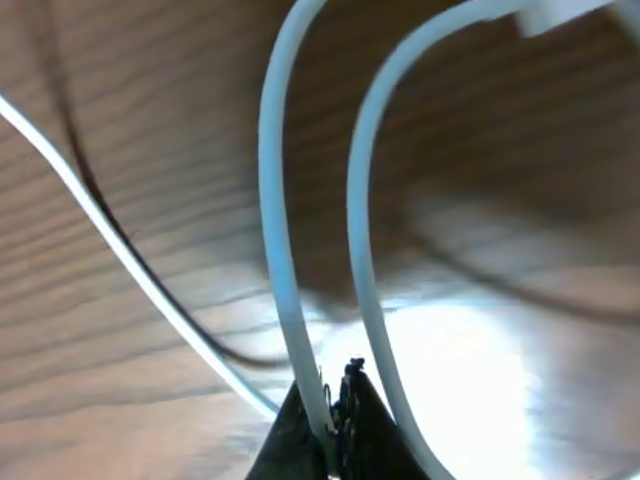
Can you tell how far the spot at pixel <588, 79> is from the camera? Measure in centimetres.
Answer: approx. 9.3 cm
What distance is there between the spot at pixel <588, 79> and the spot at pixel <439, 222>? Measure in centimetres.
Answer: approx. 3.9 cm
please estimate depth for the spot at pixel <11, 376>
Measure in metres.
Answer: approx. 0.135 m
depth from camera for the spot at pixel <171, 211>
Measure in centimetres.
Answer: approx. 11.3 cm
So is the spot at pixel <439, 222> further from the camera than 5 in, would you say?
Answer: no
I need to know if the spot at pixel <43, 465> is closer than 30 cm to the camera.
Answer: yes
